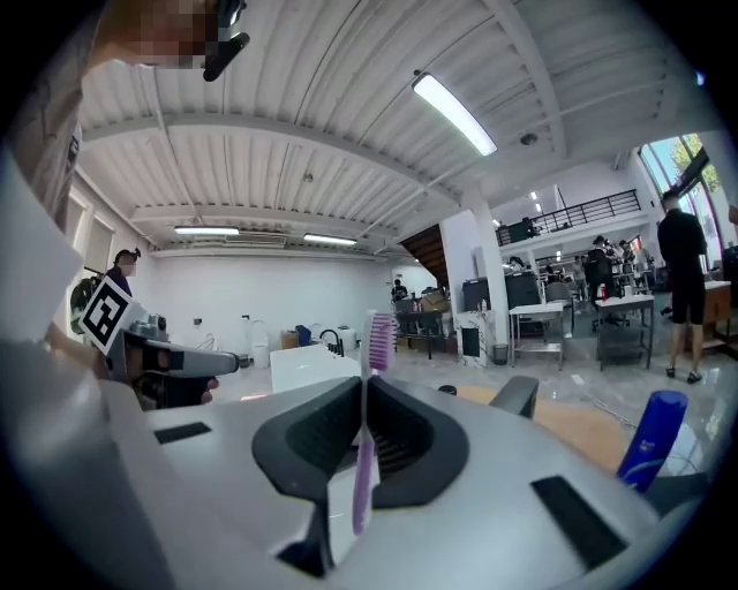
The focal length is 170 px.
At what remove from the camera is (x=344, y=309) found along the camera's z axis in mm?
4901

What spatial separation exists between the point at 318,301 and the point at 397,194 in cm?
322.1

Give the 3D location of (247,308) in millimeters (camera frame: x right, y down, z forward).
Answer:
(-2856, 381, 3649)

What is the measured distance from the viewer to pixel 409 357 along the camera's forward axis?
3157mm

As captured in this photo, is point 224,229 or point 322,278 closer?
point 224,229

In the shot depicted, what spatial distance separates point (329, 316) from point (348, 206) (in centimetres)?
284.9

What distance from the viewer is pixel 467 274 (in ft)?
11.516

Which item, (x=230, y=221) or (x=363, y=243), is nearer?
(x=230, y=221)

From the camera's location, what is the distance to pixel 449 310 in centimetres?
348.6

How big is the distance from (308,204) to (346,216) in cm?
84.7

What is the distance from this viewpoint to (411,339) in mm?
3837

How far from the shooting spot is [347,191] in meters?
2.621

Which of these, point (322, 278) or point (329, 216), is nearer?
point (329, 216)

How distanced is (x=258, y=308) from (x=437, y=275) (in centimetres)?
489.4

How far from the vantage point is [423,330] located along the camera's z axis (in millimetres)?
3531

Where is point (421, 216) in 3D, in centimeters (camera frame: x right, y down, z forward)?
(113.5, -161.6, 343.3)

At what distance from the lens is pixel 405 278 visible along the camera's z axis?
6053mm
